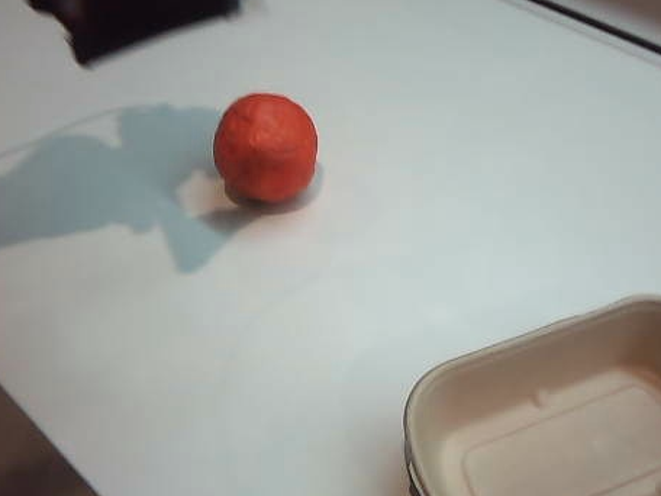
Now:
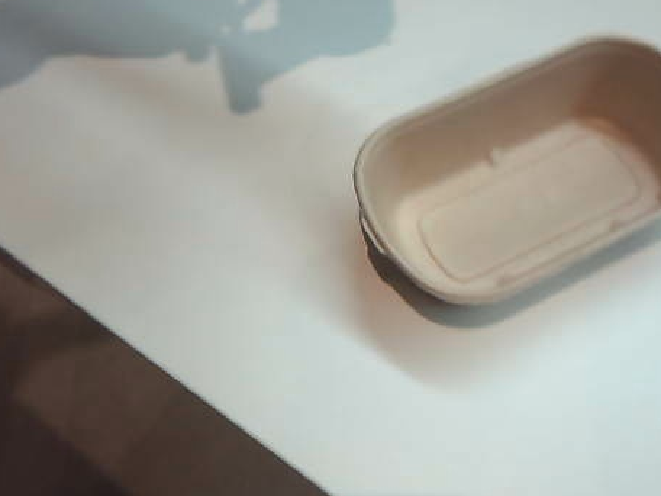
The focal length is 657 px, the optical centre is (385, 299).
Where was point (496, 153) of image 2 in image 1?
[542, 394]
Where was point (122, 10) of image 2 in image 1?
[198, 221]
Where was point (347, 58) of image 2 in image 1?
[401, 284]
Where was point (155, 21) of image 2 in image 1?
[227, 233]
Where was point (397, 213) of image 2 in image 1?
[442, 451]
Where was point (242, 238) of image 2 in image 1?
[285, 460]
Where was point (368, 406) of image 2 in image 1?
out of view
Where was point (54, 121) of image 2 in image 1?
[120, 322]
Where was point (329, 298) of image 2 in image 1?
out of view
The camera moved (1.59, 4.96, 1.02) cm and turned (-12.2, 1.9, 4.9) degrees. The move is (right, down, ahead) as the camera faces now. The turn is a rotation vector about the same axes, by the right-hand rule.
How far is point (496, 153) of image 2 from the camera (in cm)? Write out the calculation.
Match in image 1: (542, 394)
Lens distortion: small
With the camera's turn undone = (542, 394) rotated by (12.2, -1.9, -4.9) degrees = (520, 241)
Parallax in y = 241 - 153 = 88 px
Pixels from centre = 241 - 299 = -58 px
Depth = (focal length * move down - pixels from centre * move ahead) / parallax = (657 * 4.96 - (-58) * 1.02) / 88 = (3258.72 - (-59.16)) / 88 = 3317.88 / 88 = 37.7 cm
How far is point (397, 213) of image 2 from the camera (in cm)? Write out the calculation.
Match in image 1: (442, 451)
Lens distortion: small
With the camera's turn undone = (442, 451) rotated by (12.2, -1.9, -4.9) degrees = (425, 304)
Parallax in y = 304 - 213 = 91 px
Pixels from centre = 304 - 299 = 5 px
Depth = (focal length * move down - pixels from centre * move ahead) / parallax = (657 * 4.96 - 5 * 1.02) / 91 = (3258.72 - 5.1) / 91 = 3253.62 / 91 = 35.8 cm
